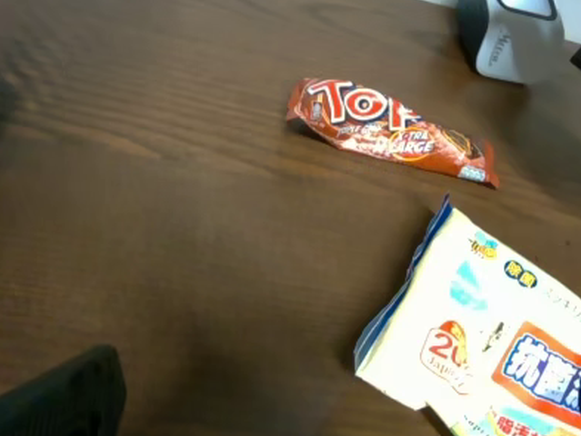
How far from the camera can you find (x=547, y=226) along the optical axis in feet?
1.11

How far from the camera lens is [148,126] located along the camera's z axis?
0.32m

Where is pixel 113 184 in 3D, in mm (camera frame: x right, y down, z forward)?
(-99, -19, 284)

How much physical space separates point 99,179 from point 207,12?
0.712ft

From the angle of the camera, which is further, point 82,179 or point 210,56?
point 210,56

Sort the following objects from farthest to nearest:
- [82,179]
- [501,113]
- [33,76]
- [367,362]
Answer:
[501,113]
[33,76]
[82,179]
[367,362]

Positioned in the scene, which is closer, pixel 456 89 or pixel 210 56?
pixel 210 56

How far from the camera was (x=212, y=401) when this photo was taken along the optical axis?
21.7cm

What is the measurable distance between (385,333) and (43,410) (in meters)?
0.17

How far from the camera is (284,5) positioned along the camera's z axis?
46.9 centimetres

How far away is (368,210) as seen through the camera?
1.021ft

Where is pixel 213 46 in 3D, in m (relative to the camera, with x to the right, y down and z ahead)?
(-0.061, -0.139, 0.395)

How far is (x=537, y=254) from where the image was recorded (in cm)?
31.7

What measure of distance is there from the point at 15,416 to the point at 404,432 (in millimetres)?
191

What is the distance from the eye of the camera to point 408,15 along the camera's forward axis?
1.712 ft

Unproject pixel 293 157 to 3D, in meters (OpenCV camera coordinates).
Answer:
(0.003, -0.041, 0.329)

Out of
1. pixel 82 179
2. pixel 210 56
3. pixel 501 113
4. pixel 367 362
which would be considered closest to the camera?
pixel 367 362

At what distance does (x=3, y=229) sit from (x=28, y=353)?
0.228ft

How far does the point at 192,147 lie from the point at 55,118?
0.268ft

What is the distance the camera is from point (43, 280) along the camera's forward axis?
239mm

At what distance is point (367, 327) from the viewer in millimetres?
251

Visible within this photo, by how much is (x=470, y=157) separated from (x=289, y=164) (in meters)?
0.14
